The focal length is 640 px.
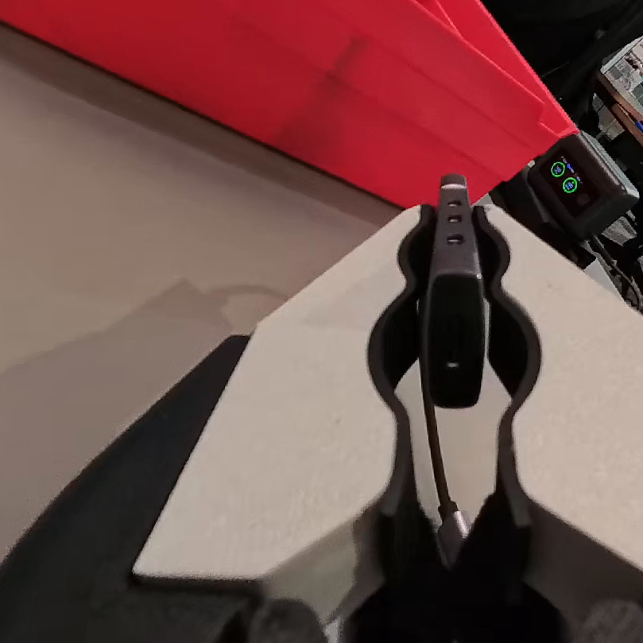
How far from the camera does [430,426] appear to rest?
0.25 metres

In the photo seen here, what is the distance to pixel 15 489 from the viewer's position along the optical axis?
0.533ft

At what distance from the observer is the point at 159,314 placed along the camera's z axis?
219 millimetres

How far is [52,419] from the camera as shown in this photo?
0.581 ft

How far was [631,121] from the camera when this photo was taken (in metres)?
2.40

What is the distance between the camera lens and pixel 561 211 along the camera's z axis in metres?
0.49

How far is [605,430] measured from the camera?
2.93 inches

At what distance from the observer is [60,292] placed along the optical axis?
0.20 m
